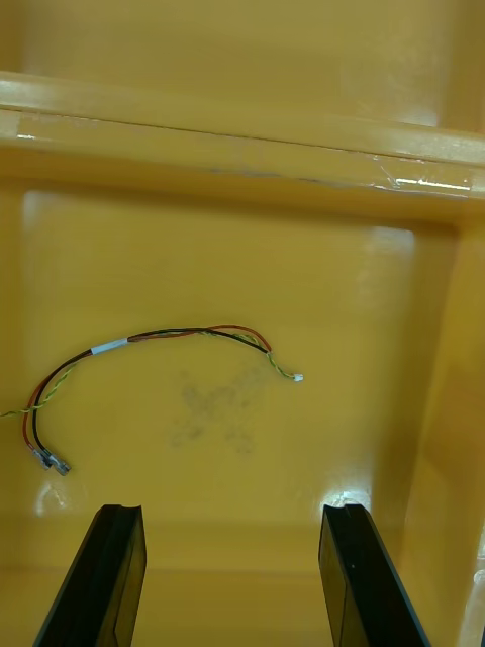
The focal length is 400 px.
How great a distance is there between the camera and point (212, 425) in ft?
0.892

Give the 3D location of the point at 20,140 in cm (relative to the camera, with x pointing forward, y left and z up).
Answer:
(17.4, 9.4, 8.1)

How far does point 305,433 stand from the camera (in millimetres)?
279

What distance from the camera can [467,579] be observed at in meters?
0.249

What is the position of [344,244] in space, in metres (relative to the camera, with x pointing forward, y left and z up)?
(0.258, -0.071, 0.051)

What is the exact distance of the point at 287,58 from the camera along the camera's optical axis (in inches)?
9.24

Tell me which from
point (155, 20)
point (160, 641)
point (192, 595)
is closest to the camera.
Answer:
point (155, 20)

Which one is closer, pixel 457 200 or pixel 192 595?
pixel 457 200

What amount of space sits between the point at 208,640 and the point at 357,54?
381 mm

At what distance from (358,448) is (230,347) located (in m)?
0.119

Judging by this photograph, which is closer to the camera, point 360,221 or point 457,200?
point 457,200

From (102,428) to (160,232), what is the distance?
135 millimetres

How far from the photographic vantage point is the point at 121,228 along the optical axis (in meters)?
0.245

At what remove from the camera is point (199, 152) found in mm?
180

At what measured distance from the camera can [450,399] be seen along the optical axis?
0.876 ft

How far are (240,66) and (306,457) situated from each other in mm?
256

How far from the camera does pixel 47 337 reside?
9.98 inches

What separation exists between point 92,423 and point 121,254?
113 millimetres

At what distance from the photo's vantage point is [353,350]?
0.271 m

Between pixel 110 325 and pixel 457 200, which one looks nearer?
pixel 457 200

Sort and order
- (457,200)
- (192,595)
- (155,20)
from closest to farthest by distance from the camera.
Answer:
(457,200), (155,20), (192,595)

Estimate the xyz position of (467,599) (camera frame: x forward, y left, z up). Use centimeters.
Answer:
(25.1, -14.8, -17.6)

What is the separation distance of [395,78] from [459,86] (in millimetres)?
42
